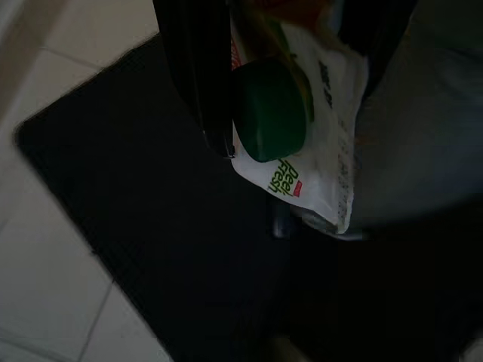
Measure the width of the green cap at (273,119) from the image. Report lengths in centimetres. 2.0 centimeters
